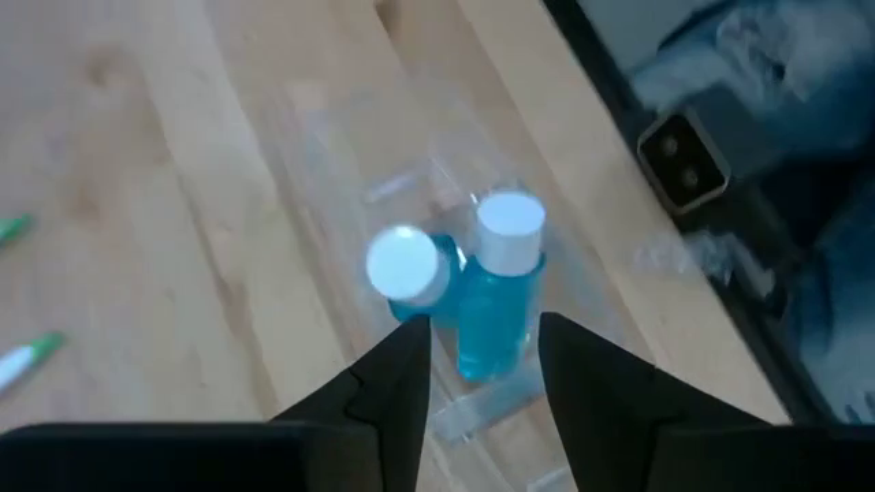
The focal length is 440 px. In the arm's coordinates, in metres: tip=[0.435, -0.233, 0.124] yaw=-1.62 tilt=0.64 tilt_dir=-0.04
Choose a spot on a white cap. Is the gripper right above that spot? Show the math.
White cap: pixel (405, 261)
Going straight down, the gripper lands at: (472, 343)
Offset right in the image ≈ -0.021 m
Offset up in the image ≈ 0.021 m
Image right, in the arm's axes = (cos(yaw), sin(yaw)) = (cos(-1.62), sin(-1.62)) = (-0.049, -0.999)
Image up, in the arm's axes = (-sin(yaw), cos(yaw)) = (0.999, -0.049)
Move = offset right * image right + offset up * image up = -0.021 * (-0.049, -0.999) + 0.021 * (0.999, -0.049) = (0.022, 0.020) m
Target = tip + move = (0.435, -0.233) + (0.022, 0.020) = (0.457, -0.213) m
Length of the move = sqrt(0.022^2 + 0.020^2) = 0.030 m
Lined up (within 0.02 m)? 0.030 >= 0.02, so no
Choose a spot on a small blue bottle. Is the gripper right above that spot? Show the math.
Small blue bottle: pixel (506, 265)
Going straight down, the gripper lands at: (472, 343)
Offset right in the image ≈ 0.011 m
Offset up in the image ≈ 0.023 m
Image right, in the arm's axes = (cos(yaw), sin(yaw)) = (cos(-1.62), sin(-1.62)) = (-0.049, -0.999)
Image up, in the arm's axes = (-sin(yaw), cos(yaw)) = (0.999, -0.049)
Move = offset right * image right + offset up * image up = 0.011 * (-0.049, -0.999) + 0.023 * (0.999, -0.049) = (0.022, -0.012) m
Target = tip + move = (0.435, -0.233) + (0.022, -0.012) = (0.457, -0.245) m
Length of the move = sqrt(0.022^2 + (-0.012)^2) = 0.025 m
Lined up (within 0.02 m)? 0.025 >= 0.02, so no
